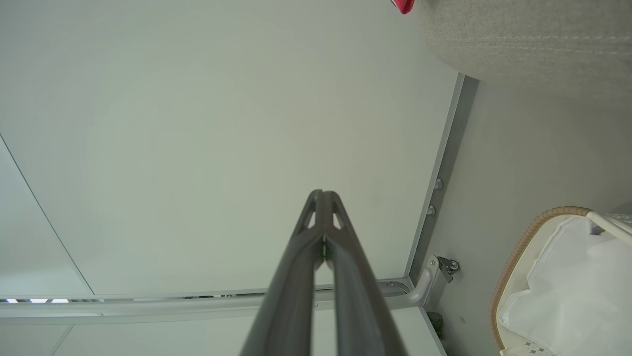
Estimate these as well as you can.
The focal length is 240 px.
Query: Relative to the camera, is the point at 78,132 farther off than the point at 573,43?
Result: Yes
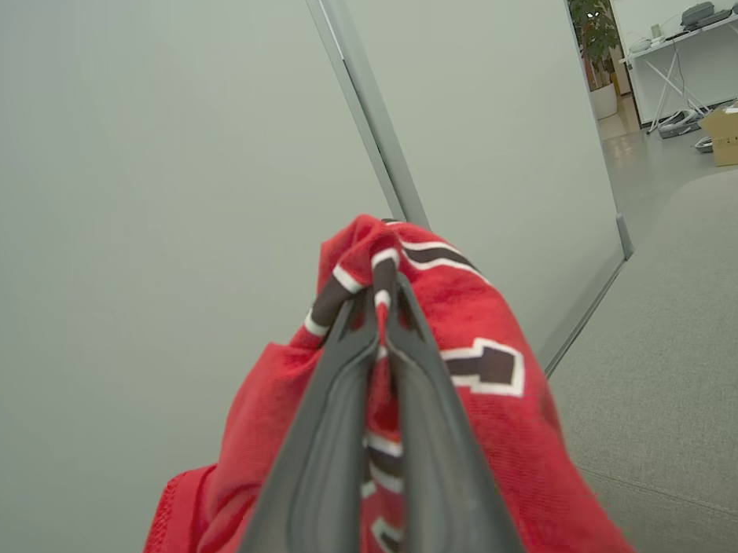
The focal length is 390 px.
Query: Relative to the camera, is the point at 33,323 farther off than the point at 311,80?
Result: No
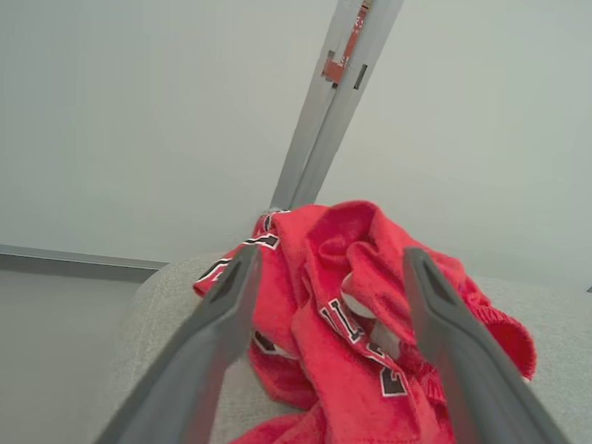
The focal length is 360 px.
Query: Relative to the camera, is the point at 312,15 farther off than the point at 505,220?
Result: No
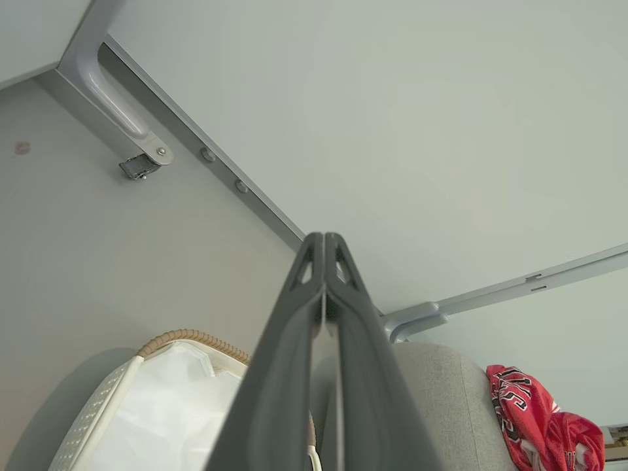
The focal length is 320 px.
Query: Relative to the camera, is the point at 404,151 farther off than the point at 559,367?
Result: No
